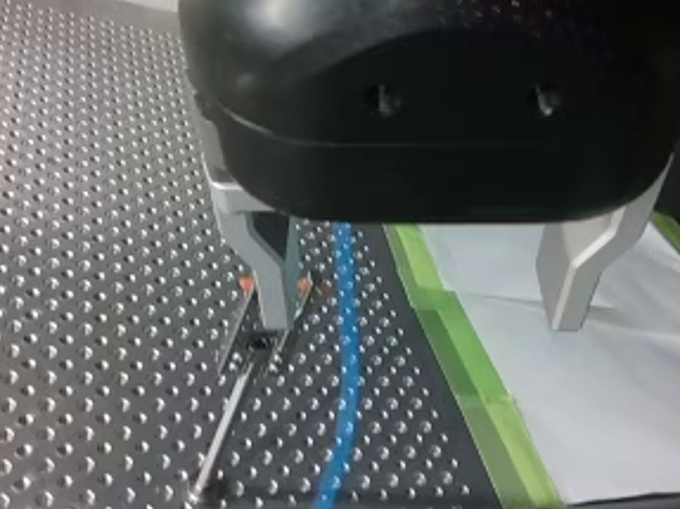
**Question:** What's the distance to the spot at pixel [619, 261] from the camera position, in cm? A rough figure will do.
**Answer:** The depth is 79 cm.

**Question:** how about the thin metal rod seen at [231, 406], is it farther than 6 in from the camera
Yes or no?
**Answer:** Yes.

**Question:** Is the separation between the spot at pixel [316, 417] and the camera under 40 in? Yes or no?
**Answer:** Yes.

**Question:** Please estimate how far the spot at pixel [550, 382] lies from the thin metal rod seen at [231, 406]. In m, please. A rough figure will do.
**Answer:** Straight line: 0.32 m.

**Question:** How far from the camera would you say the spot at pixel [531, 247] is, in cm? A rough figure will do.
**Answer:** About 75 cm.

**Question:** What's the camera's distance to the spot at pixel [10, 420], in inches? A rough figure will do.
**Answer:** Somewhere near 16 in.

